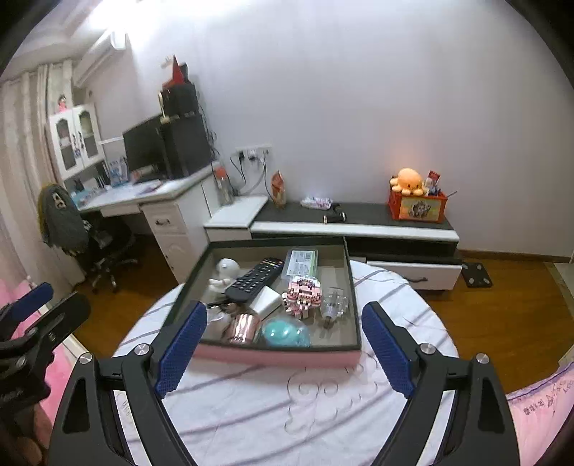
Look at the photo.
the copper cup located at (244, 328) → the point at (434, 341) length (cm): 28.6
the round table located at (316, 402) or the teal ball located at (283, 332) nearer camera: round table
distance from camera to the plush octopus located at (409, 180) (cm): 99.5
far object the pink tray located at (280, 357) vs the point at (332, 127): point at (332, 127)
